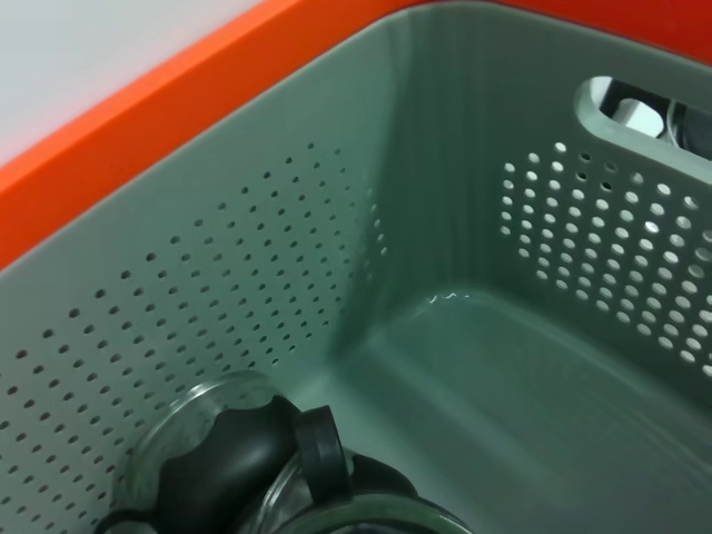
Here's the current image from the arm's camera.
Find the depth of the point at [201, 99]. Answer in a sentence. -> Looking through the camera, the point at [201, 99] is about 20.9 cm away.
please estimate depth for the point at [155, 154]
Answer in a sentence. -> The picture puts the point at [155, 154] at a depth of 20.9 cm.
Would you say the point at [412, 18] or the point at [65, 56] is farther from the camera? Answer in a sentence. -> Between the point at [412, 18] and the point at [65, 56], the more distant from the lens is the point at [412, 18].
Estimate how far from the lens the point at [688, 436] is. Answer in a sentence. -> Along the camera's viewing axis, the point at [688, 436] is 29.7 cm out.
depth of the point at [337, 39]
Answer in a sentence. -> Relative to the camera, the point at [337, 39] sits at a depth of 22.9 cm.
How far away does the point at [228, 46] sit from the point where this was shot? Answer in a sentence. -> The camera sees the point at [228, 46] at a depth of 20.4 cm.
